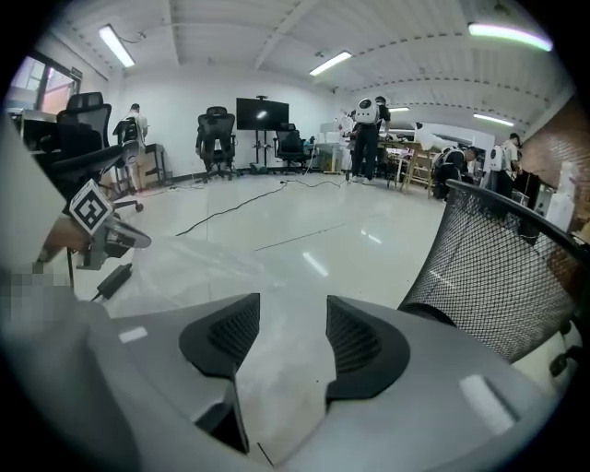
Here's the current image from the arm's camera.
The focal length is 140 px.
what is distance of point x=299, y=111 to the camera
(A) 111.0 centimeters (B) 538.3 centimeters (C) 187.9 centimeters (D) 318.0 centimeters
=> D
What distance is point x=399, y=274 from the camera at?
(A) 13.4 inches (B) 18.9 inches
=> A
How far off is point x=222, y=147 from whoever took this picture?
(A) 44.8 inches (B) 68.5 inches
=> B
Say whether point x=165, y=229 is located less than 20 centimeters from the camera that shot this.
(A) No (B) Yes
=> A
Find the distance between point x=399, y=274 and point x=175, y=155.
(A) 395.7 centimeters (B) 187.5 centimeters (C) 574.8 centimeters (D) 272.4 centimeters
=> A
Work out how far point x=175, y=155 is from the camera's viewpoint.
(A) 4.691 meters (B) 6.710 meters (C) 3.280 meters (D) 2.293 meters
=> D
